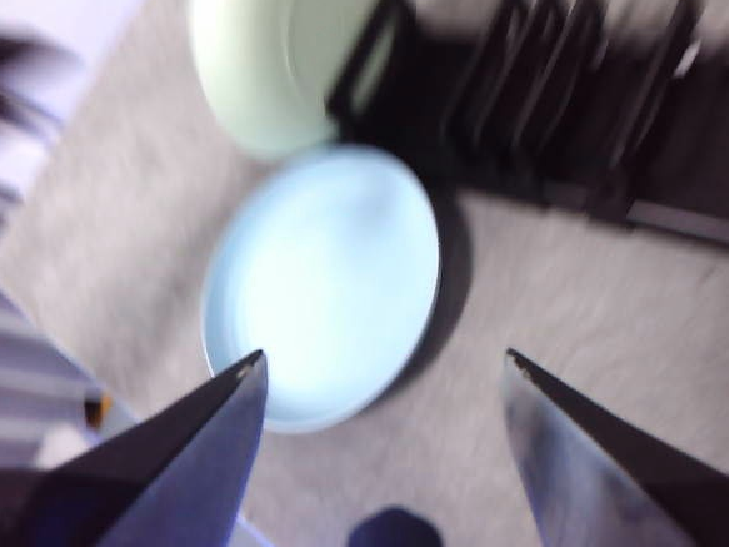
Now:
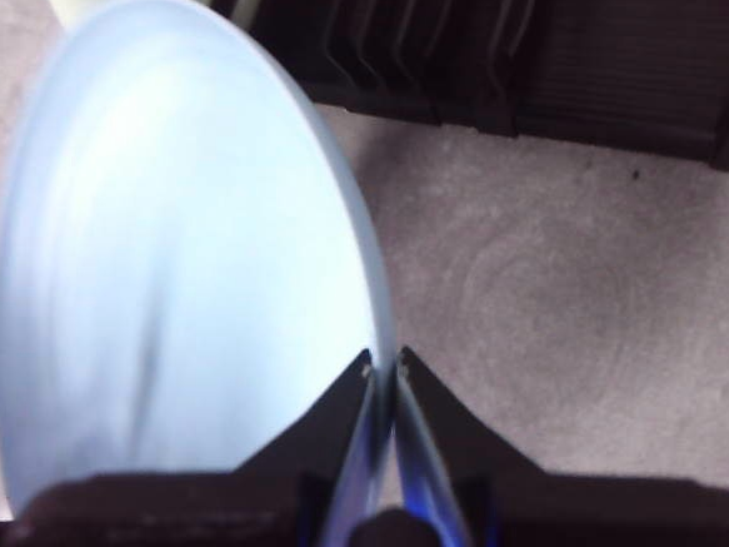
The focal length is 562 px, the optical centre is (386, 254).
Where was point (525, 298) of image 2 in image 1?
[629, 408]
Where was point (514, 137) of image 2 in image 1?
[626, 236]
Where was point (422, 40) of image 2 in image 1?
[540, 131]
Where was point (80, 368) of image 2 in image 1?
hidden
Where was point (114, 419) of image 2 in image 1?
hidden
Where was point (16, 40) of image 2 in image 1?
[147, 98]
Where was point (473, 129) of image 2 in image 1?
[581, 224]
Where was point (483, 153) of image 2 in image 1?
[590, 247]
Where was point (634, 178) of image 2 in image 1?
out of view
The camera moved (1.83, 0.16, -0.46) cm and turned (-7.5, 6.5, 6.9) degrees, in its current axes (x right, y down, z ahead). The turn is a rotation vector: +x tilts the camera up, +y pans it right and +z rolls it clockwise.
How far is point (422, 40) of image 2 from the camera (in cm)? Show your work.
In image 1: (540, 131)
Lens distortion: small
Without the rotation = (540, 131) rotated by (7.5, -6.5, -6.9) degrees = (458, 41)
Shift in x = 458 − 422 = 36 px
Pixels from centre = 458 − 386 = 72 px
Depth = (focal length × move right − pixels from centre × move ahead) / shift = (562 × 1.83 − 72 × (-0.46)) / 36 = (1028.46 − (-33.12)) / 36 = 1061.58 / 36 = 29.5 cm
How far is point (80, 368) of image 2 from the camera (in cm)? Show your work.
In image 1: hidden, so can't triangulate
Depth by eye ≈ 22.9 cm
